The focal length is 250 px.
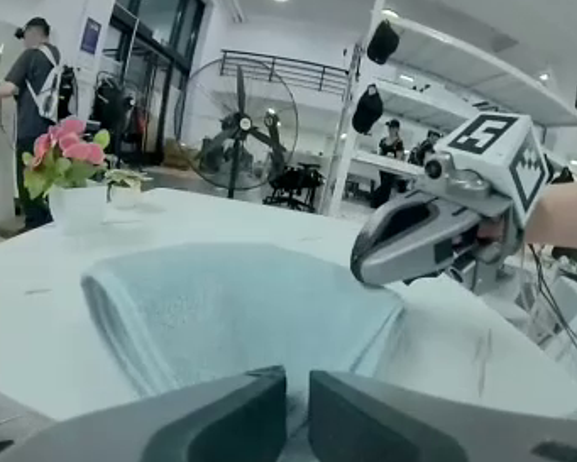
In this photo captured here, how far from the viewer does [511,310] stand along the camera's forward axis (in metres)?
1.838

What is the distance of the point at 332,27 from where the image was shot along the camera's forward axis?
577.1 cm

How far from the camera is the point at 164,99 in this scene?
5070 millimetres

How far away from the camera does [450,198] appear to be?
19.5 centimetres

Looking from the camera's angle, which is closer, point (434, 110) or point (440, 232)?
point (440, 232)

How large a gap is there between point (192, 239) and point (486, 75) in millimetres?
2148

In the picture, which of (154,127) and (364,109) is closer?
(364,109)

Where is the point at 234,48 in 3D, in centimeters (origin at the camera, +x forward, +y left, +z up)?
(627.4, 151.0, 509.4)

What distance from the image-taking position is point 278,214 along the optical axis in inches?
27.25

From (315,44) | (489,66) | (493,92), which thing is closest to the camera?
(489,66)

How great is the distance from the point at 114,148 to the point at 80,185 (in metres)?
4.043

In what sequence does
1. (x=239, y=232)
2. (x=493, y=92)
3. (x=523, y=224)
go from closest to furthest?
(x=523, y=224)
(x=239, y=232)
(x=493, y=92)

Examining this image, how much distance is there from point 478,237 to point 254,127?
1506mm

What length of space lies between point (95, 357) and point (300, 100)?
24.876ft

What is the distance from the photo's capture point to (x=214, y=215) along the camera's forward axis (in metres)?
0.544

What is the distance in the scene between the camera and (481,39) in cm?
377.7

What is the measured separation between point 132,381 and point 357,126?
146.9cm

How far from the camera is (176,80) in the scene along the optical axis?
213.63 inches

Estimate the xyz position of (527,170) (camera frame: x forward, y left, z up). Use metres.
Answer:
(0.156, -0.189, 0.052)

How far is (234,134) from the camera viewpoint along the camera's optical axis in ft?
4.729

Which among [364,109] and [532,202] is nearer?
[532,202]

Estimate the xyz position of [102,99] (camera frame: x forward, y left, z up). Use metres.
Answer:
(2.939, 2.588, 1.878)

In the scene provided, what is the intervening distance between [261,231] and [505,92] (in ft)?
7.450
